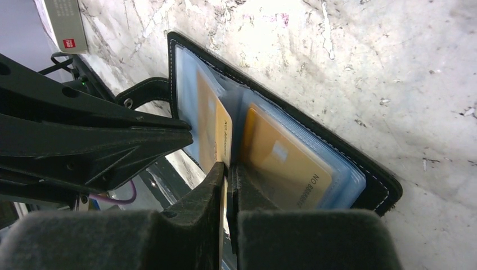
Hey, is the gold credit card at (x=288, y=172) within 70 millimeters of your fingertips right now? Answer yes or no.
Yes.
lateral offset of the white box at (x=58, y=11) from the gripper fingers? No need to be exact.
206 millimeters to the left.
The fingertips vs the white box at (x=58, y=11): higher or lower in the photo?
Lower.
